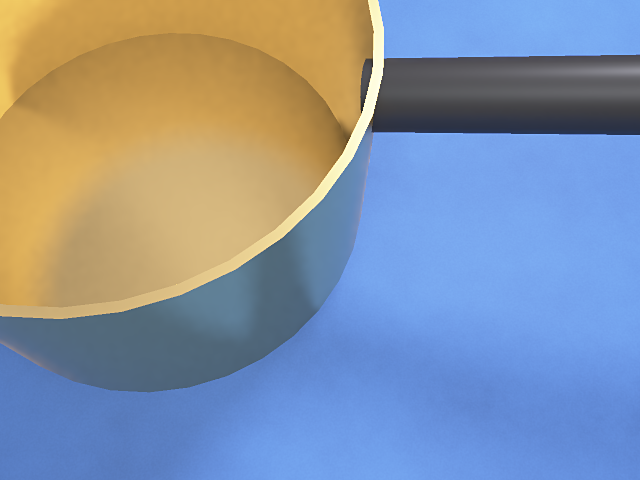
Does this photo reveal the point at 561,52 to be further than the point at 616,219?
Yes

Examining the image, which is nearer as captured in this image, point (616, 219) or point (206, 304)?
point (206, 304)

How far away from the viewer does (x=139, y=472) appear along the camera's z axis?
25.3cm

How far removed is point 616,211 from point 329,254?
13.0cm

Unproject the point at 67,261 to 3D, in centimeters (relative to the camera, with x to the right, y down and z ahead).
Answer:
(-9.8, 0.8, 28.1)

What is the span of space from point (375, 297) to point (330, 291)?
18 mm

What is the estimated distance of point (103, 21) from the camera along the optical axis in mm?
312

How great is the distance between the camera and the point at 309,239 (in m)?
0.20

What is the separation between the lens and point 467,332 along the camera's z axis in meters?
0.27

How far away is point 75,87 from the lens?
1.033ft

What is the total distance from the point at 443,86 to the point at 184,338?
103 mm

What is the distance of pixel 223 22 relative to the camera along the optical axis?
0.32m

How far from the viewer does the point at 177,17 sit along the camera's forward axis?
0.32 m

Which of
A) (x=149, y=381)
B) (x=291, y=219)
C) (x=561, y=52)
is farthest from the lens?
(x=561, y=52)

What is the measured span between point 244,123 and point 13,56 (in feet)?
0.32

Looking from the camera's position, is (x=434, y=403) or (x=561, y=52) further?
(x=561, y=52)

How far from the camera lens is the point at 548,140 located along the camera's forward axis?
12.05 inches

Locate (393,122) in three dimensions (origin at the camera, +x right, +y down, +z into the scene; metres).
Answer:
(0.021, -0.034, 0.209)

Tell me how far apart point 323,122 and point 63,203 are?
11.2 cm

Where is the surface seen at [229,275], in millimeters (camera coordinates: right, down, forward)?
(-23, 9, 183)

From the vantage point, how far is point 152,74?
31.7cm

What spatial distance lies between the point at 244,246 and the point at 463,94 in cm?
11.7

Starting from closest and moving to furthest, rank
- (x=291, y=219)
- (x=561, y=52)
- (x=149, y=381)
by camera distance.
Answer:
(x=291, y=219)
(x=149, y=381)
(x=561, y=52)
